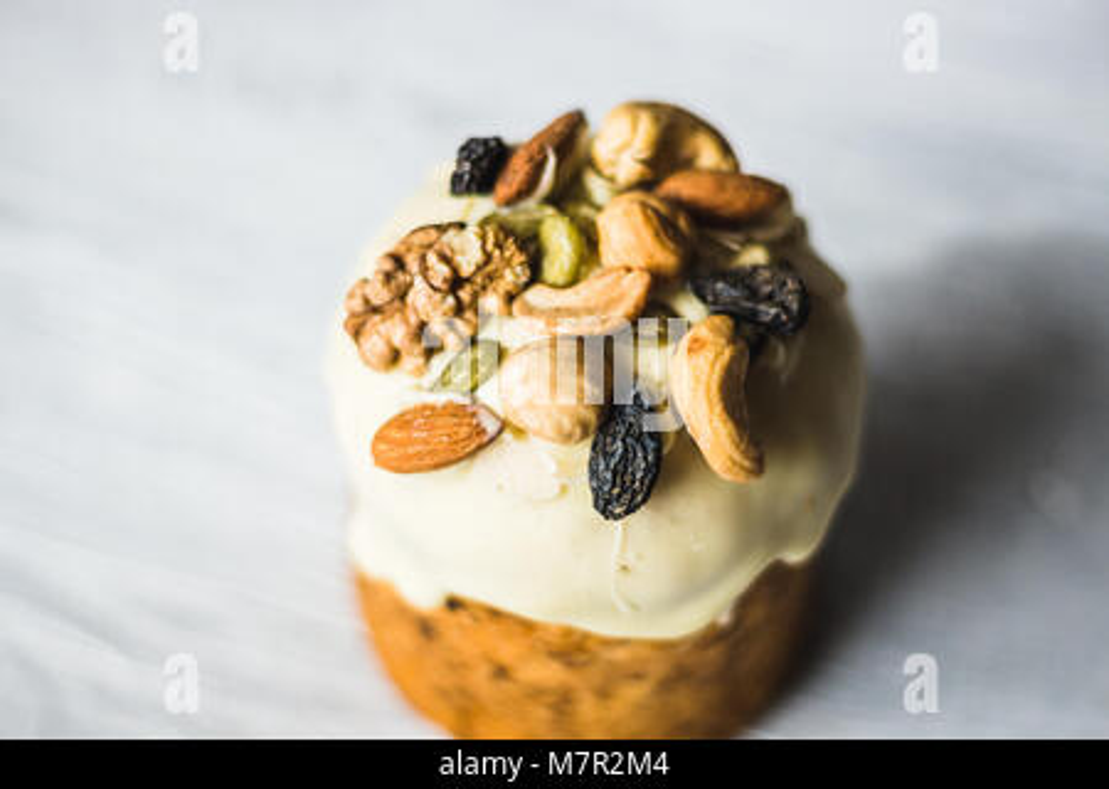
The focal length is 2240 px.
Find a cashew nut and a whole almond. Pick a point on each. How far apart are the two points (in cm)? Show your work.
Cashew nut: at (715, 398), depth ≈ 34.0 cm
Whole almond: at (432, 435), depth ≈ 35.2 cm
Difference in the image plane ≈ 4.4 cm
Depth difference = 35.2 - 34.0 = 1.2 cm
Straight-line distance = sqrt(difference in the image plane^2 + depth difference^2) = sqrt(4.4^2 + 1.2^2) = 4.6 cm
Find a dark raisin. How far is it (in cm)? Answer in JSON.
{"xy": [624, 459], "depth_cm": 34.4}
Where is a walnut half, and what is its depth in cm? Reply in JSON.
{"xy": [432, 292], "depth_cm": 35.3}
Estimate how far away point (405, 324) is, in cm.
35.5
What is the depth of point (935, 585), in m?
0.43
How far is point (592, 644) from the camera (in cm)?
36.8
